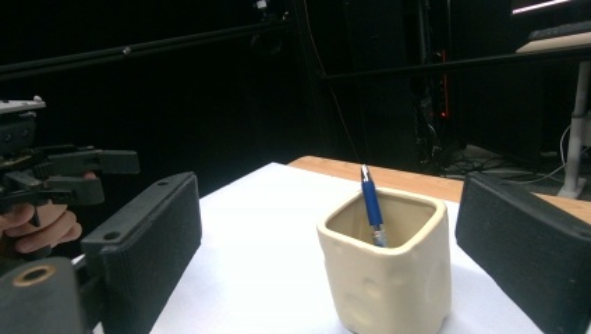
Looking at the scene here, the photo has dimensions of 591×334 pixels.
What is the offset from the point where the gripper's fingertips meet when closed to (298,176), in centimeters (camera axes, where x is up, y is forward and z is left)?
(-1.3, 52.7, 0.2)

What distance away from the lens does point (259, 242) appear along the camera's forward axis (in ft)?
1.421

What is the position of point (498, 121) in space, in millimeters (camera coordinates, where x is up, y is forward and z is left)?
(250, 1672, -1126)

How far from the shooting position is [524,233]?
73 millimetres

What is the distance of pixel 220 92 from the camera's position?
1.353 m

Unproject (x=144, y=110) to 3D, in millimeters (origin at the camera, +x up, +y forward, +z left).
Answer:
(215, 1152, 578)

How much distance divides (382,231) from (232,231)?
0.940 feet

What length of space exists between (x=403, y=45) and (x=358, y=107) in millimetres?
374

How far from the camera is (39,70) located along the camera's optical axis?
3.018ft

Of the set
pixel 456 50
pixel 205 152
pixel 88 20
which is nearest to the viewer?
pixel 88 20

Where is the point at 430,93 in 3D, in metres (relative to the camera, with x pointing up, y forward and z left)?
(0.469, 1.940, -0.863)

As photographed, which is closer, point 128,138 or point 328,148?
point 128,138

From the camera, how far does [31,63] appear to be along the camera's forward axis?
35.81 inches

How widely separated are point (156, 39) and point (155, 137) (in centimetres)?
38.6

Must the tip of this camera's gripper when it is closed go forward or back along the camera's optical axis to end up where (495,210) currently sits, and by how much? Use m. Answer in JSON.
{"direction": "back", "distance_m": 0.031}

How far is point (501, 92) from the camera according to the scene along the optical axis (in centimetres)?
159.2

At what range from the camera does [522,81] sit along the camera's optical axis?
145.6cm

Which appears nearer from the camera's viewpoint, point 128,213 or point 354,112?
point 128,213

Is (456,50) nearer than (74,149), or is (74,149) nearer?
(74,149)

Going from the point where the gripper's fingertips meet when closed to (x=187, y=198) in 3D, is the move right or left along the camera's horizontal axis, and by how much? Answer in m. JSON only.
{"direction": "left", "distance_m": 0.040}

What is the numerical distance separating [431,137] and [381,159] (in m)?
0.420

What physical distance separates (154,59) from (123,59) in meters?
0.111

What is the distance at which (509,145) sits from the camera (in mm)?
1645

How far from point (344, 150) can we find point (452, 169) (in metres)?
0.710

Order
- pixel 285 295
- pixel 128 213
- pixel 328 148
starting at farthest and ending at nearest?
pixel 328 148 → pixel 285 295 → pixel 128 213

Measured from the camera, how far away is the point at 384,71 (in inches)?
48.56

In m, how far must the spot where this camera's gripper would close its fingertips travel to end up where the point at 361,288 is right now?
0.140
